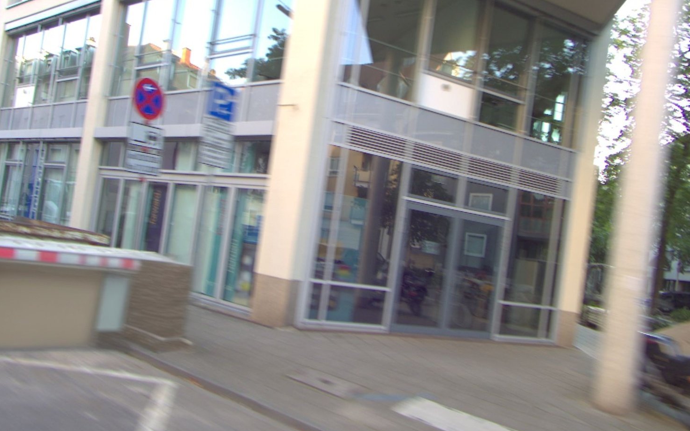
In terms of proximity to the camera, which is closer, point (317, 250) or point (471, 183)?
point (317, 250)

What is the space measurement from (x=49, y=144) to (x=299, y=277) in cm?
937

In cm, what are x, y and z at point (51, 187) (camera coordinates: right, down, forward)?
(-807, -74, 1229)

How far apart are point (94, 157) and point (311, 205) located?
6513 mm

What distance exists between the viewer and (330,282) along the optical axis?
312 inches

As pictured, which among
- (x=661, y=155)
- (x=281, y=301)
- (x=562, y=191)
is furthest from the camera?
(x=562, y=191)

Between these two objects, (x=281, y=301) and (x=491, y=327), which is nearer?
(x=281, y=301)

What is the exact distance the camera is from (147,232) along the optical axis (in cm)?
1219

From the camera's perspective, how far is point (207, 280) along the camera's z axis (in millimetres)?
8834

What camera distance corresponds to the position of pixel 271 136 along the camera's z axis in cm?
823

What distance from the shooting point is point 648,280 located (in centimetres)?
568

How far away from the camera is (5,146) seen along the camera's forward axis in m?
13.8

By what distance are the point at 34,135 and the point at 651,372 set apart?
14.6m

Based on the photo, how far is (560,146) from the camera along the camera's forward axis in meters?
10.0

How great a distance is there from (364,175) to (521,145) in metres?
3.65

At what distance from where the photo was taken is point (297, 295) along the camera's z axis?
7.50 meters

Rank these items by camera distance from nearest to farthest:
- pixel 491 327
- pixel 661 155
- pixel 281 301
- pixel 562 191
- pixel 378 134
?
pixel 661 155
pixel 281 301
pixel 378 134
pixel 491 327
pixel 562 191

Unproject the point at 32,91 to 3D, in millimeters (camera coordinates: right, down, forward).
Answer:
(-9221, -3507, 13242)

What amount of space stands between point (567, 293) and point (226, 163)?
311 inches

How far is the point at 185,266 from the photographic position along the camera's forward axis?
9248 mm

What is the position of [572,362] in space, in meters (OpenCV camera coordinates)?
(3.89, 2.44, 8.14)

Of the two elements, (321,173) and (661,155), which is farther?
(321,173)

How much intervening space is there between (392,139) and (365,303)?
4.75 meters
